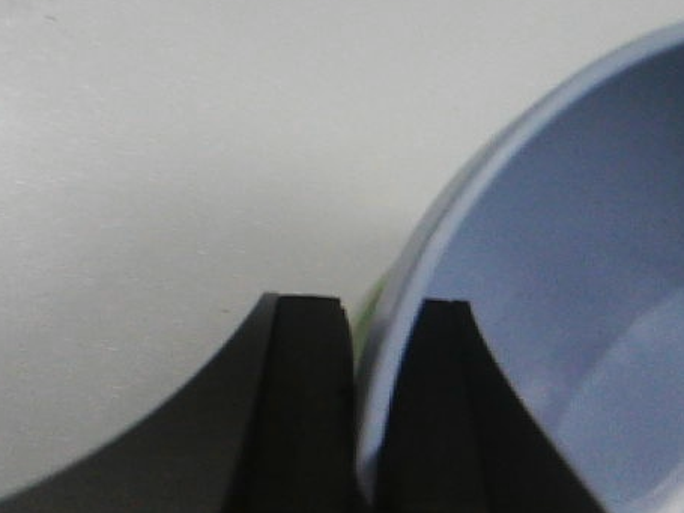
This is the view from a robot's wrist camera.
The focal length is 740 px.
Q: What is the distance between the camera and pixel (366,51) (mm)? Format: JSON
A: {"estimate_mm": 302}
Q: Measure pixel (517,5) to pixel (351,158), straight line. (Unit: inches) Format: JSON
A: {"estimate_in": 4.0}
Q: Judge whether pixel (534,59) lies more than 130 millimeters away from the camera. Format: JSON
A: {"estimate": true}
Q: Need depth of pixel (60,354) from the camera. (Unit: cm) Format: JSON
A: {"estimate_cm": 27.4}
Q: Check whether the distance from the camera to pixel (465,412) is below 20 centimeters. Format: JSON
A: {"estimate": true}
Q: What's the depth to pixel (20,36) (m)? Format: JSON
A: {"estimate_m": 0.291}
